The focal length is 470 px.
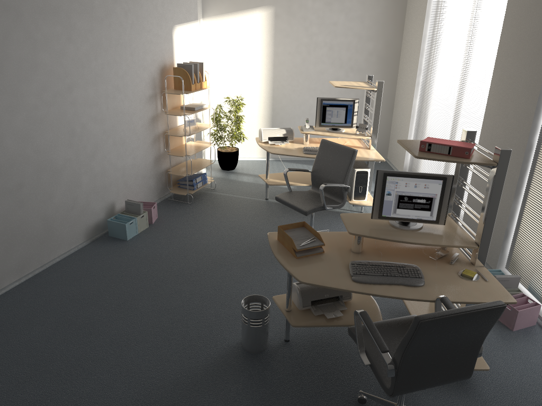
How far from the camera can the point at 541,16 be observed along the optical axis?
385 centimetres

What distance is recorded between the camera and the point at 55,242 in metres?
4.52

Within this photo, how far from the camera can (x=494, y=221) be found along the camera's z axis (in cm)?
309

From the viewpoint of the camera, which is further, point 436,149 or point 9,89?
point 9,89

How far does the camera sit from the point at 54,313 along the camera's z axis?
12.5 ft

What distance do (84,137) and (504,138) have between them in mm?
4023

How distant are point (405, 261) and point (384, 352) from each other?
0.98 metres

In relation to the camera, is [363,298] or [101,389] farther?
[363,298]

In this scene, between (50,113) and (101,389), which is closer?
(101,389)

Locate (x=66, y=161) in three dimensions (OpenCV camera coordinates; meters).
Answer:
(-1.94, -0.40, 4.47)

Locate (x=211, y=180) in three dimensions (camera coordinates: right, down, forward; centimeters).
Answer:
(-81, -30, 635)

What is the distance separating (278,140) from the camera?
600cm

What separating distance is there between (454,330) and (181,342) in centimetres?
204

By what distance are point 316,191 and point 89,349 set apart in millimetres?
2729

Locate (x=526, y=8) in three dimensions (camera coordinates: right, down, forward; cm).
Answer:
(220, -167, 404)

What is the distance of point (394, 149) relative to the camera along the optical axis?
24.6ft

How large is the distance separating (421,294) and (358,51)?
513 centimetres

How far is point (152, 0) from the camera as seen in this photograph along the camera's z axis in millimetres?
5197

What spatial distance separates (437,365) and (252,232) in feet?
9.99

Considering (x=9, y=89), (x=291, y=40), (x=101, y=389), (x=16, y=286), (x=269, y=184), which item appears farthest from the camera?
(x=291, y=40)

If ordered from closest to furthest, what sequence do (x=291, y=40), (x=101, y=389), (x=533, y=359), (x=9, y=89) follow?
1. (x=101, y=389)
2. (x=533, y=359)
3. (x=9, y=89)
4. (x=291, y=40)

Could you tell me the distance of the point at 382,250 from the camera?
11.1ft

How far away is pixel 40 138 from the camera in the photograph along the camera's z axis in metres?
4.14
